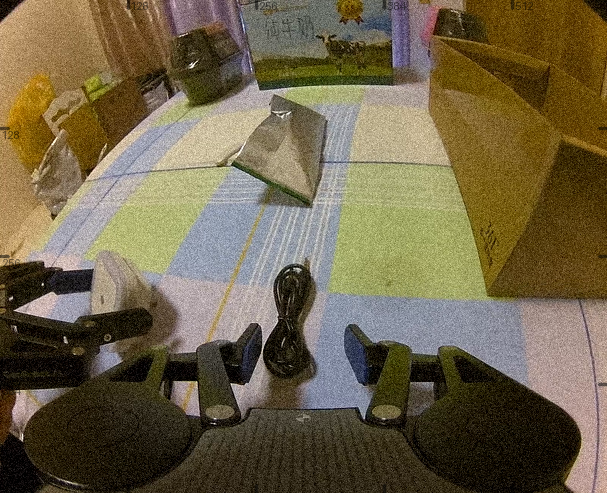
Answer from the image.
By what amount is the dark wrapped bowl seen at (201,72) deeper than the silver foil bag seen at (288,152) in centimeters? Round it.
It's 18 cm deeper.
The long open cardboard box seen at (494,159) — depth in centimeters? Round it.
Roughly 16 cm.
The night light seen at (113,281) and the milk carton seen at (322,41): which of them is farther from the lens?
The milk carton is further away.
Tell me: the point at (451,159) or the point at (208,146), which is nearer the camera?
The closer one is the point at (451,159).
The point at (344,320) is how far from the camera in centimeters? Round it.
Close to 19 cm.
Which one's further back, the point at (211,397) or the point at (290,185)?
It's the point at (290,185).
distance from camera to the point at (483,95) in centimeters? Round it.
15 cm.
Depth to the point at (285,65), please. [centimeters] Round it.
It's about 45 cm away.
